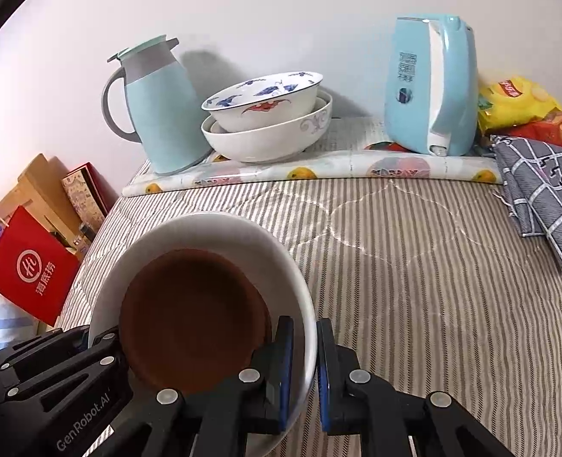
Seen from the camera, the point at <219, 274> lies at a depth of 11.8 centimetres.
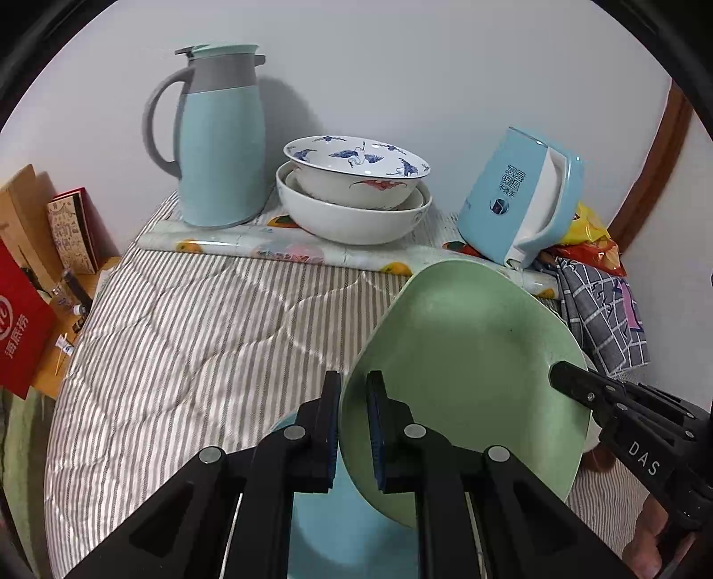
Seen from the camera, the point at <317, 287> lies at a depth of 29.0 centimetres.
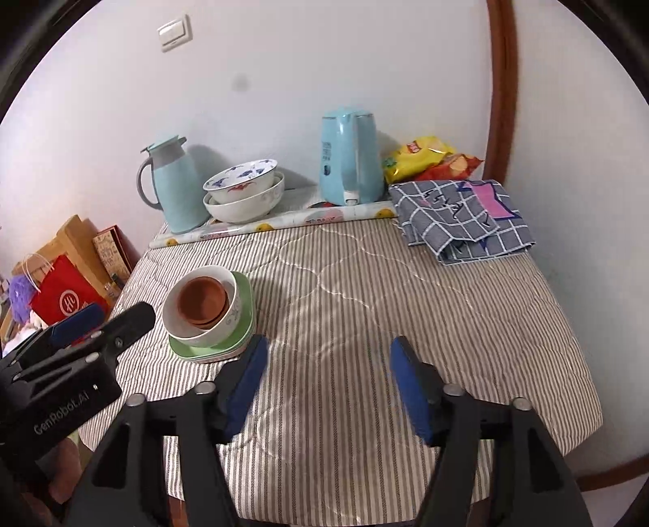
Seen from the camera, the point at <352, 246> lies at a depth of 44.5 centimetres.
